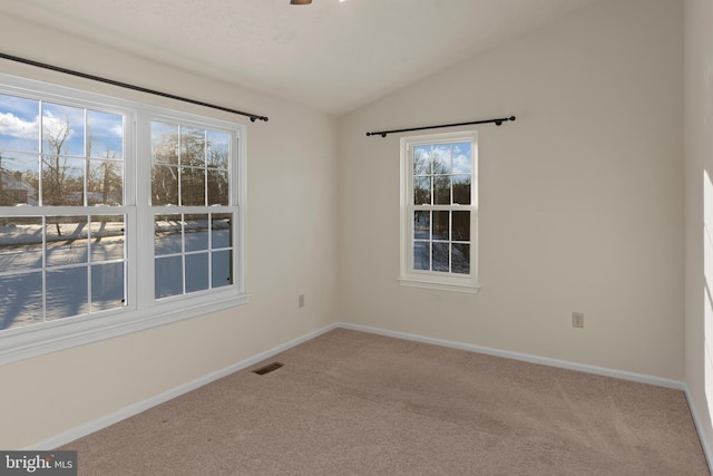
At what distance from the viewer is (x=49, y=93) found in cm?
245

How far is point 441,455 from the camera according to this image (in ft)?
7.79

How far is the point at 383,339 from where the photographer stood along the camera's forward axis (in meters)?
4.53

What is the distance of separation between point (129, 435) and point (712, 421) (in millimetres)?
3282

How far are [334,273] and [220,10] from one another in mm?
2996

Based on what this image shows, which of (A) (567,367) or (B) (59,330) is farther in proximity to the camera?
(A) (567,367)

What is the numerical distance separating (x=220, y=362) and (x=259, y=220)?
1.27 meters

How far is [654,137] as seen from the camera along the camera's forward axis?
3285mm

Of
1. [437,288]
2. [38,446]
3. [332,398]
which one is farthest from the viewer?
[437,288]

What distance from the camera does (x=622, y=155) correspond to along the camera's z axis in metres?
3.40

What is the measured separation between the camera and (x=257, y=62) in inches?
130

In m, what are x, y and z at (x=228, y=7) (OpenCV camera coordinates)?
(-0.79, -1.43, 2.61)

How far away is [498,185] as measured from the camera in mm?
3939

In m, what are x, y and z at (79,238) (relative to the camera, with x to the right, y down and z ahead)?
(-1.74, 0.00, 2.65)

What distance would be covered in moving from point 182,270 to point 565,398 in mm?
3024

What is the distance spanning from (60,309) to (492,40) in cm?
393

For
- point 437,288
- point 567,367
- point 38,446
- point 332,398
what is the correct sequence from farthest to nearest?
point 437,288 > point 567,367 > point 332,398 > point 38,446

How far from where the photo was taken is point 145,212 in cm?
297

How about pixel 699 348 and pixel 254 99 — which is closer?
pixel 699 348

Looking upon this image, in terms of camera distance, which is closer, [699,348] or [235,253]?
[699,348]

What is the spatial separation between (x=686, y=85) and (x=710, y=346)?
1940 millimetres

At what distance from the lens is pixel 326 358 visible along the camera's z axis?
3.93m

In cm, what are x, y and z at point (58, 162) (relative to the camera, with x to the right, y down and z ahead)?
(-180, -46, 256)
